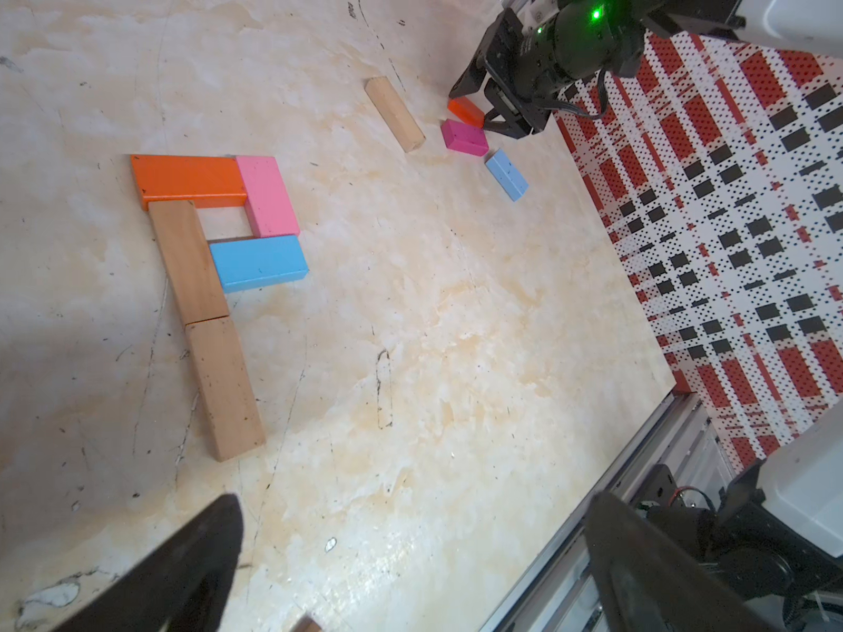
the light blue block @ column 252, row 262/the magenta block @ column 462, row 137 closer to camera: The light blue block
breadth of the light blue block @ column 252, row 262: 1.2 in
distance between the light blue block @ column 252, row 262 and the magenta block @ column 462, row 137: 11.6 in
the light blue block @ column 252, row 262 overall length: 2.2 in
